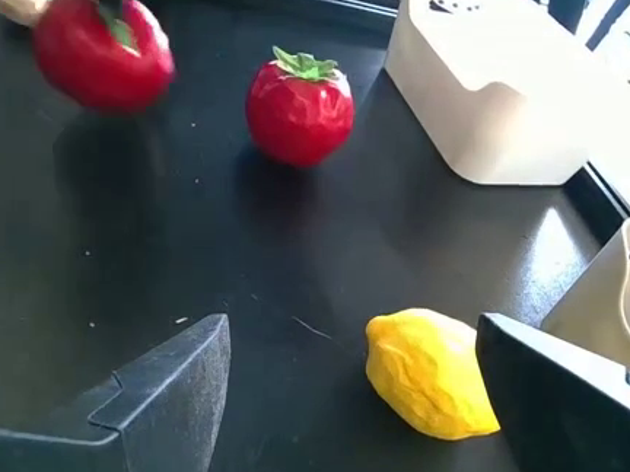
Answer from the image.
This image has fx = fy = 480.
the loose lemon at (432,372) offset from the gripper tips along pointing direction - 67mm
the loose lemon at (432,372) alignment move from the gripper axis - 36mm right, 57mm down
